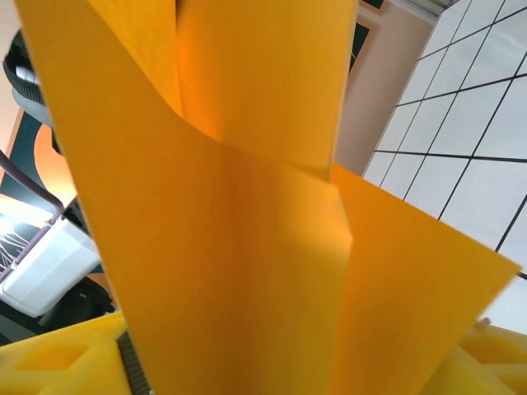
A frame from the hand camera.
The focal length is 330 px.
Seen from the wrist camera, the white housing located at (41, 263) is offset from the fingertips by 22.4 cm to the left.
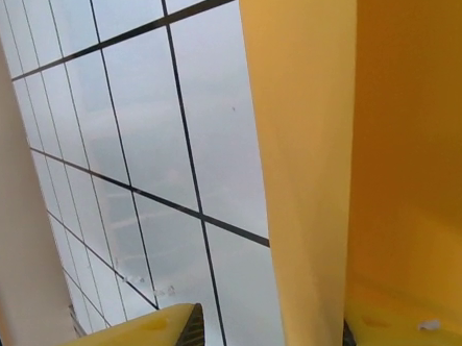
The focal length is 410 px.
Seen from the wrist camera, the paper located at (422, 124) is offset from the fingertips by 4.1 cm to the right.
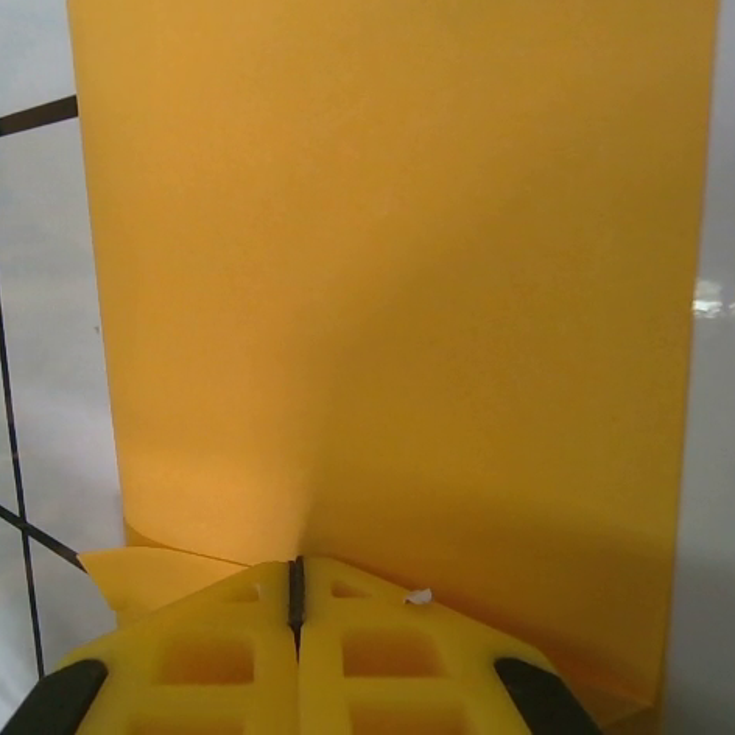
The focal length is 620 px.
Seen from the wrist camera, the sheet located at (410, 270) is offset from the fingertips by 1.3 cm to the right.
